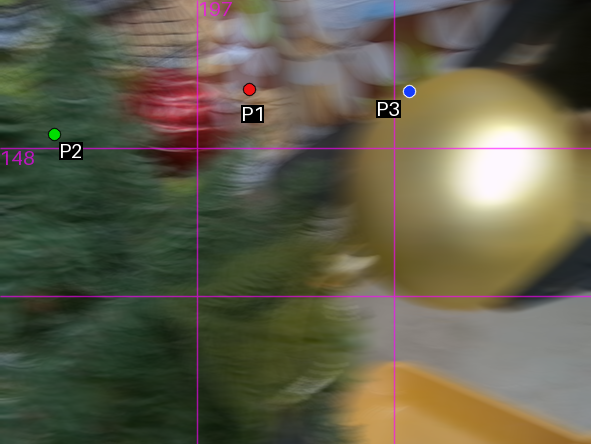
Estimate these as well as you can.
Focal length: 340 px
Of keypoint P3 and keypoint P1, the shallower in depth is keypoint P3.
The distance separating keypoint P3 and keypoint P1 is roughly 73.1 cm.
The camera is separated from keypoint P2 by 14.8 cm.
